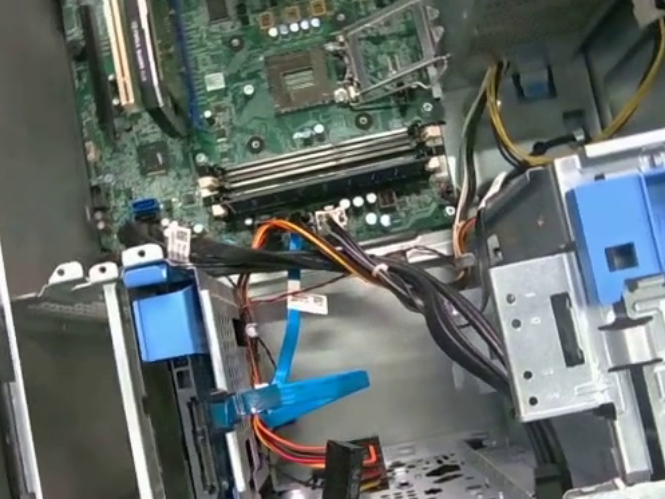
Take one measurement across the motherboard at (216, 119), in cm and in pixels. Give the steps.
True span ≈ 25.5 cm
Opposite edges: (80, 121), (440, 117)
Apparent span = √((440 − 80)² + (121 − 117)²) = 360 px
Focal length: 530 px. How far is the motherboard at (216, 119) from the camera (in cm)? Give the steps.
Depth = focal length × true span / apparent span = 530 × 25.5 / 360 = 37.5 cm
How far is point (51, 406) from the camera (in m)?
0.272
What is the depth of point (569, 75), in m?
0.362
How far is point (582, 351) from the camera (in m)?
0.204
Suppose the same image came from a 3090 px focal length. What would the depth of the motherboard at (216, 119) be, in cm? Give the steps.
Depth = focal length × true span / apparent span = 3090 × 25.5 / 360 = 218.9 cm
